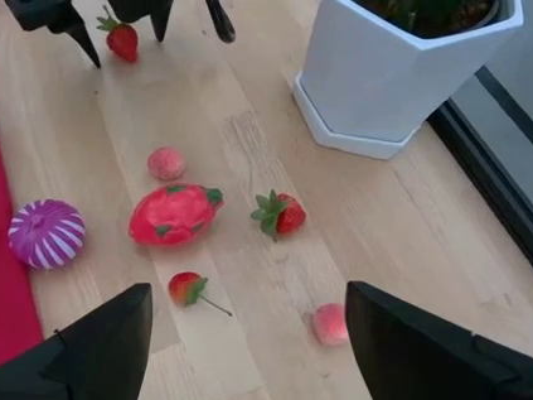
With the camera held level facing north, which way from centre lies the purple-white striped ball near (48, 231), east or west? West.
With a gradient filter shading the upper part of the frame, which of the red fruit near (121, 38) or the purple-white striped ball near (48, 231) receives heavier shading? The red fruit.
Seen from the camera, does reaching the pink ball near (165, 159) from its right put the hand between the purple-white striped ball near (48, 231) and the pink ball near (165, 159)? No.
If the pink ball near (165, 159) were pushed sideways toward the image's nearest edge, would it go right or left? Left.
